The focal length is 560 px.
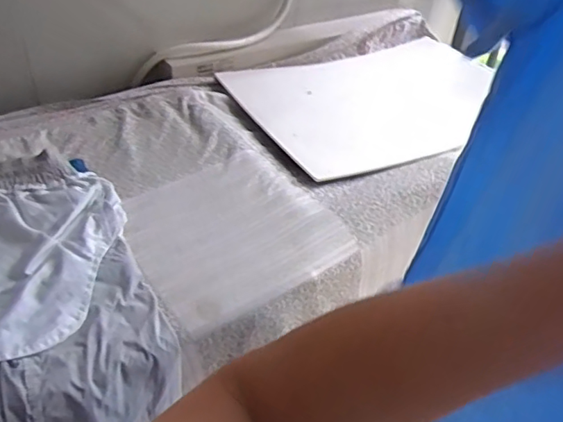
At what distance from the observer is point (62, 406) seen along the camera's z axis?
0.587 meters

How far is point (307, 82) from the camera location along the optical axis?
3.876ft

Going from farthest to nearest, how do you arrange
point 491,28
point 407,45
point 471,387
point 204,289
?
point 407,45
point 204,289
point 491,28
point 471,387

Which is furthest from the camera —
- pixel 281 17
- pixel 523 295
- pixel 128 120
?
pixel 281 17

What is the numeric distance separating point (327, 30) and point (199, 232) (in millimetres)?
675

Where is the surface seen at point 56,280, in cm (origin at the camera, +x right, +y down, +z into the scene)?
(-27.6, 8.5, 68.2)

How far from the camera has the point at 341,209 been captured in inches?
33.70

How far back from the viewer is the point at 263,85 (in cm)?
115.1

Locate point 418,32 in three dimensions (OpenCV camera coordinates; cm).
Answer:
(34.3, -44.6, 139.1)

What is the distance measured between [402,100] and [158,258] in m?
0.657

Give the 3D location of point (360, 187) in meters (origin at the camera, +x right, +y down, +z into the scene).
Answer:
(0.131, -0.040, 0.919)

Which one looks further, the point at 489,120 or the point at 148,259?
the point at 148,259

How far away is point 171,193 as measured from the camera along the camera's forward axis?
0.867m

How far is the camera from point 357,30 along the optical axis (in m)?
1.281

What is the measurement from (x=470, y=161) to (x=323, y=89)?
64.8cm

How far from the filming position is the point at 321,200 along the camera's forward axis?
87.8cm

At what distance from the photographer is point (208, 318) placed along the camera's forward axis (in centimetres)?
70.0

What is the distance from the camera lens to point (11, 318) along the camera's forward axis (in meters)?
0.631

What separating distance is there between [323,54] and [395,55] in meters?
0.184

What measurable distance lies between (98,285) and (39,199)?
0.181 m

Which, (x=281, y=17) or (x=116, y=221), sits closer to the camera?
(x=116, y=221)

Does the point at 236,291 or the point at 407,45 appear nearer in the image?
the point at 236,291

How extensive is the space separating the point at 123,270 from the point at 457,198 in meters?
0.420
